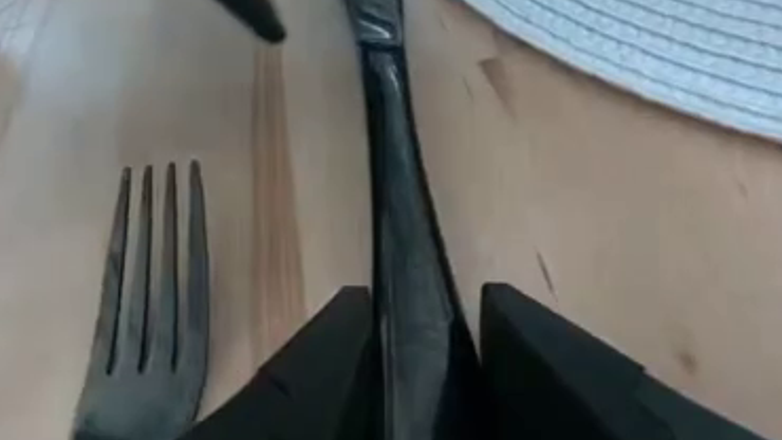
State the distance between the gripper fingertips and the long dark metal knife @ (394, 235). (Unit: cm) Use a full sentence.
Measured from the fingertips, the long dark metal knife @ (394, 235) is 1.4 cm away.

